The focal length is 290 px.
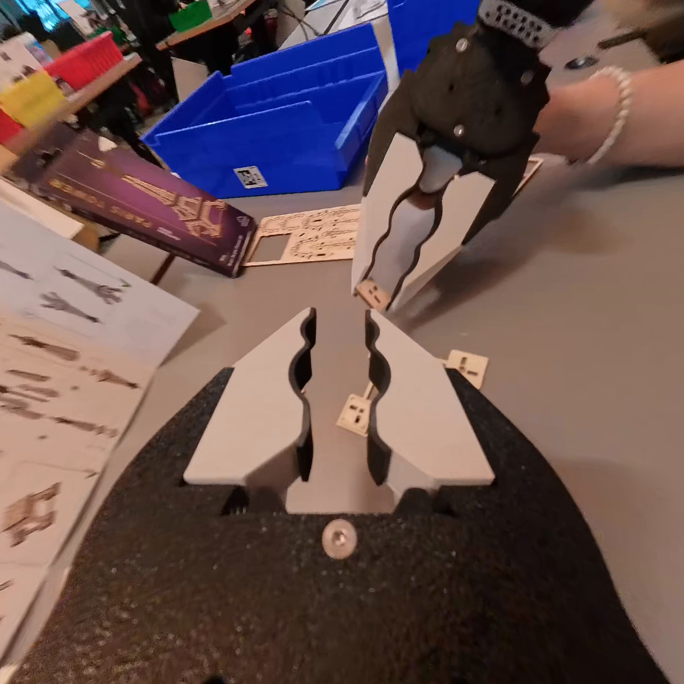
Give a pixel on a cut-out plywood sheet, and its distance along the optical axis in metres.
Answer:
[315, 236], 0.338 metres

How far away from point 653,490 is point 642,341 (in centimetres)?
9.1

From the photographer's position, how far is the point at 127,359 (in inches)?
11.14

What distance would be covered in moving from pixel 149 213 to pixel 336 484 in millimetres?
327

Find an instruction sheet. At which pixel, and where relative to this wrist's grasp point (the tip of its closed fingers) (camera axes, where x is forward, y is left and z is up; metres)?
[55,333], offset (0.099, 0.251, -0.007)

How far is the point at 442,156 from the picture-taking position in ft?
0.630

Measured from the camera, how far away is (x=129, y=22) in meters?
2.440

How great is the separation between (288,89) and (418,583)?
0.626 m

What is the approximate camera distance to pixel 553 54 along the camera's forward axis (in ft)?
1.317

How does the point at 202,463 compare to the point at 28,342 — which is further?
the point at 28,342

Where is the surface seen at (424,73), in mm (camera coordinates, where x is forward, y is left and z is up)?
(163, -47, 153)

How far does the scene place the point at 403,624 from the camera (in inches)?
1.61

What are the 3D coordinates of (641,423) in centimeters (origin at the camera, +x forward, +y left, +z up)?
(16.2, -16.9, -4.6)

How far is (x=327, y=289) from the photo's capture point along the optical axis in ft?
0.952

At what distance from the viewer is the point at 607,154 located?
23.6 centimetres

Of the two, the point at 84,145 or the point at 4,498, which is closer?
the point at 4,498

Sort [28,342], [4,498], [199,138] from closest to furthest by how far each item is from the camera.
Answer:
[4,498] → [28,342] → [199,138]

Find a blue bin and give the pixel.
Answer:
(266, 122)

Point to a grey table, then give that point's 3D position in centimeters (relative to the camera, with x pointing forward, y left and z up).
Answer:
(555, 369), at (19.0, -14.1, -1.8)

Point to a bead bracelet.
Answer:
(625, 102)

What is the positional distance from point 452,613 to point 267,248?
0.368 metres

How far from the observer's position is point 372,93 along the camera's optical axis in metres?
0.387

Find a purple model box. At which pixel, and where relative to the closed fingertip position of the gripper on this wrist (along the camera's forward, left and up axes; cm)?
(140, 207), offset (15.0, 21.2, 12.7)
